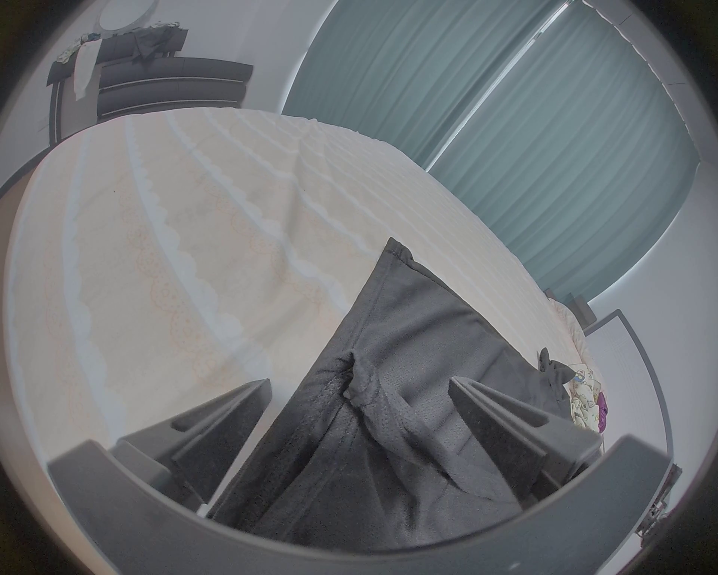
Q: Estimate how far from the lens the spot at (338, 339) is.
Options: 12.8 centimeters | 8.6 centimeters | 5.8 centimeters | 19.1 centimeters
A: 12.8 centimeters
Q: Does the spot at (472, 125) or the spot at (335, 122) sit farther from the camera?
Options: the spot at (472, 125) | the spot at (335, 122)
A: the spot at (335, 122)
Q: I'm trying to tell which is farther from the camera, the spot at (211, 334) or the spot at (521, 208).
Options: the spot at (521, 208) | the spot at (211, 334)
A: the spot at (521, 208)
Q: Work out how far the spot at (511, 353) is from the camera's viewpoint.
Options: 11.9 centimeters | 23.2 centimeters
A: 23.2 centimeters
